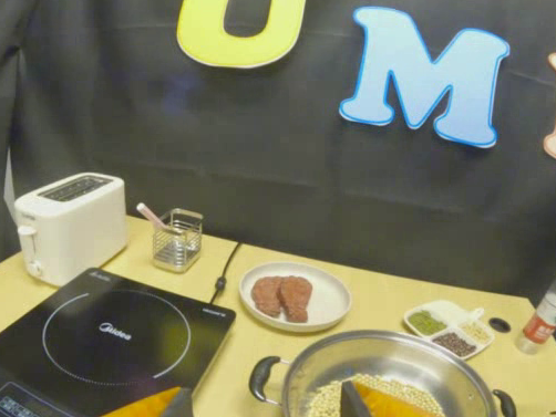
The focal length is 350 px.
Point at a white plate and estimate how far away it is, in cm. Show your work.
Position in the image: (328, 309)
Edges: (240, 296), (350, 296)
Size in pixels = 350 − 240 = 110 px
True size ≈ 21.6 cm
Distance from the camera = focal length × true size / size in pixels = 350 × 21.6 / 110 = 68.7 cm
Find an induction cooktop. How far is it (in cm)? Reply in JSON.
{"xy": [116, 342], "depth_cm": 42.5}
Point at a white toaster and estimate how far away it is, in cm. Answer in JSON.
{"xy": [72, 226], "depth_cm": 55.6}
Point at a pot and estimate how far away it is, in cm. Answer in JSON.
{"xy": [377, 353], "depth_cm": 47.6}
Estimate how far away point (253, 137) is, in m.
0.802
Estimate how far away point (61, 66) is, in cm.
79.0
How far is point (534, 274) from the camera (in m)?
0.775
